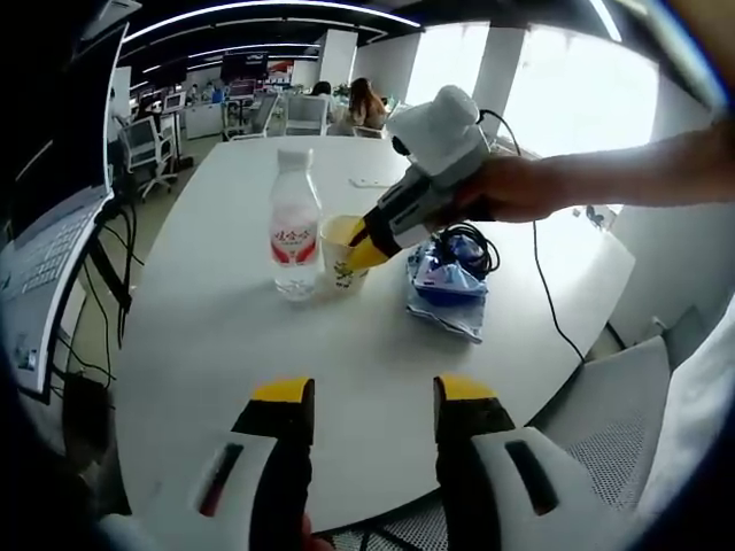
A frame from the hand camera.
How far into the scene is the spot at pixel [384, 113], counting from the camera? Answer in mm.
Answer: 2158 millimetres.
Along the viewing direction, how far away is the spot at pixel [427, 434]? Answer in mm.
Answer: 188 millimetres.
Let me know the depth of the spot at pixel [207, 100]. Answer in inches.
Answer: 116.4 inches.
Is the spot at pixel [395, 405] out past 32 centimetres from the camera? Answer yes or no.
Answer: No.
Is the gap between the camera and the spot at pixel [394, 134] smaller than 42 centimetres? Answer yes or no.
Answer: Yes.
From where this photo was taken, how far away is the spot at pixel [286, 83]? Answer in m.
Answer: 4.129 metres.
